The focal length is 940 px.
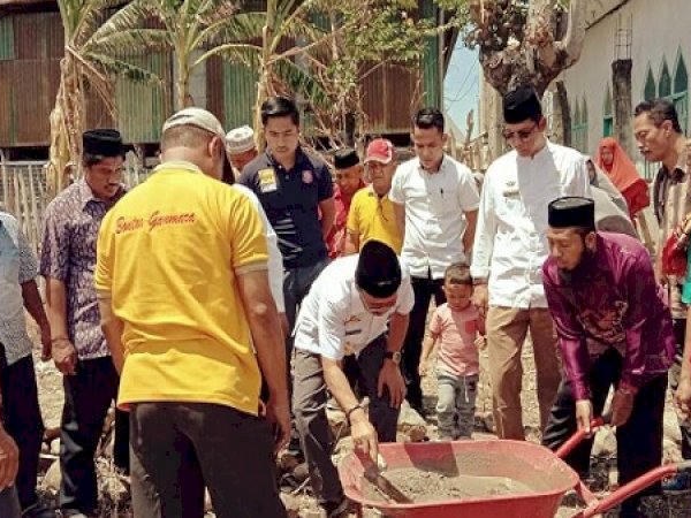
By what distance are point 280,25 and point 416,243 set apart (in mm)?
9306

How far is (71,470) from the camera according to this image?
468 cm

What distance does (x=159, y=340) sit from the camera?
3042 millimetres

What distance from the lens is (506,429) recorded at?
5009mm

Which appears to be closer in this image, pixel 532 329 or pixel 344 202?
pixel 532 329

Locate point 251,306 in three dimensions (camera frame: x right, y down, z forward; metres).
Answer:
(-0.31, 0.16, 3.09)

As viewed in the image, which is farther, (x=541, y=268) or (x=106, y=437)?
(x=106, y=437)

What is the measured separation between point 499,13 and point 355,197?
11.7ft

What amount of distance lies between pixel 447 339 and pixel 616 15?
11796 mm

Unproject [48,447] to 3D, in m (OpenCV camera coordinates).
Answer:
(-1.83, 1.16, 5.77)

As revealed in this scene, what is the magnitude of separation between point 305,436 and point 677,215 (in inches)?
95.3

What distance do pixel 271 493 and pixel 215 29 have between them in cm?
1328

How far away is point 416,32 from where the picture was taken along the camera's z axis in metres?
14.6

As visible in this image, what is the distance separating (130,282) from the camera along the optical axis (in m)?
3.07

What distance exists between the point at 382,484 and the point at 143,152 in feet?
59.9

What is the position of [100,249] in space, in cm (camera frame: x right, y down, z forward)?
(-85, -3, 324)

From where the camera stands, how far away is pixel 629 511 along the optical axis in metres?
4.37

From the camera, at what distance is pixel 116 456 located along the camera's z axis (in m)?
5.10

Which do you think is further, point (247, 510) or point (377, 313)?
point (377, 313)

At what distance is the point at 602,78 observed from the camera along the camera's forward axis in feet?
56.7

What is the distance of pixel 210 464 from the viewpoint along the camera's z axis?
10.1 ft

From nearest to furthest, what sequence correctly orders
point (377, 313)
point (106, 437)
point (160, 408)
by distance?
point (160, 408)
point (377, 313)
point (106, 437)

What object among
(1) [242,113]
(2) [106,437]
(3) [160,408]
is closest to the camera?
(3) [160,408]
